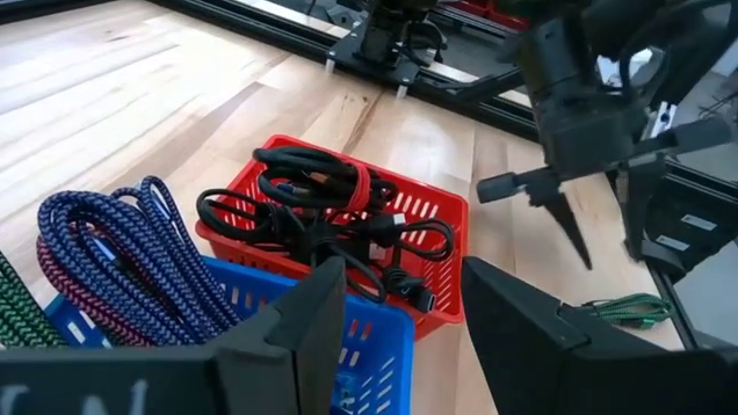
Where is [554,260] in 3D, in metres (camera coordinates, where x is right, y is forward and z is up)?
(0.174, 0.350, -0.050)

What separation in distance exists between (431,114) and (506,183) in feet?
0.72

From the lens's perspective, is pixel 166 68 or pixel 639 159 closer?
pixel 639 159

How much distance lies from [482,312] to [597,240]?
1.225 feet

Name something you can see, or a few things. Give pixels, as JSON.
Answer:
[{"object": "blue basket", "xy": [345, 335]}]

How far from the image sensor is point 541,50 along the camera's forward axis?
0.29 m

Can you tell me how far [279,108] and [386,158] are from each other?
134 millimetres

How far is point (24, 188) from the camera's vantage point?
0.26 metres

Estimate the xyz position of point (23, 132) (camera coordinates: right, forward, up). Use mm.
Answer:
(-270, 294, 59)

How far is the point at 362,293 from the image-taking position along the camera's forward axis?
0.617 feet

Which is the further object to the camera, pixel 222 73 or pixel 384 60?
pixel 384 60

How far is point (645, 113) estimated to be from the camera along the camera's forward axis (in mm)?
263

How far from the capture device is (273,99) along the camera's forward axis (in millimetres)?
434

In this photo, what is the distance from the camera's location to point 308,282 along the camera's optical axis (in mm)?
87

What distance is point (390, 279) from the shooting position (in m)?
0.20

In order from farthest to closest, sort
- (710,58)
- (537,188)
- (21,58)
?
1. (710,58)
2. (21,58)
3. (537,188)

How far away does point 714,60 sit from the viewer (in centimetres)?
42.4

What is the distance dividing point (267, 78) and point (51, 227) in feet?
1.25
